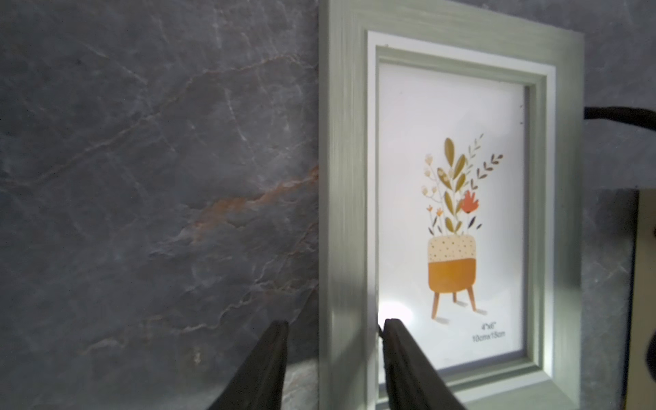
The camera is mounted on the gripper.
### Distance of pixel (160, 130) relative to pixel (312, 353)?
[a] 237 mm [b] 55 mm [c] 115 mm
c

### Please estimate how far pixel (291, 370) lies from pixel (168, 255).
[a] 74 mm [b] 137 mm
a

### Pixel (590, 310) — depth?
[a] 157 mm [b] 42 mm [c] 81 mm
a

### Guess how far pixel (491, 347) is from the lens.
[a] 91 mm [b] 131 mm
b

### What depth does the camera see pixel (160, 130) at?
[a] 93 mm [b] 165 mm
a

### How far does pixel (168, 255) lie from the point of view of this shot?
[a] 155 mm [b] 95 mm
b

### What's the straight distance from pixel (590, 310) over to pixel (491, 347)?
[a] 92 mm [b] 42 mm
a

